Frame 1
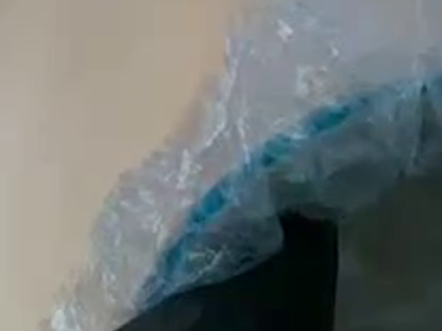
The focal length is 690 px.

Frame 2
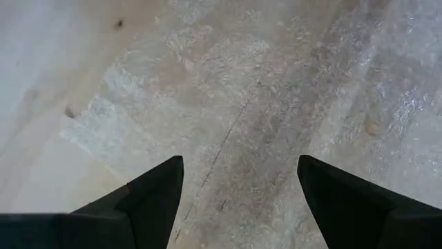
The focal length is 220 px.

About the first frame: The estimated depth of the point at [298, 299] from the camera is 81 mm.
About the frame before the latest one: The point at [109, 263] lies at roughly 180 mm from the camera.
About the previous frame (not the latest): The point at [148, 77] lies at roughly 176 mm from the camera.
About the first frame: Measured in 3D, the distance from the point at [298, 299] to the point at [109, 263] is 105 mm.
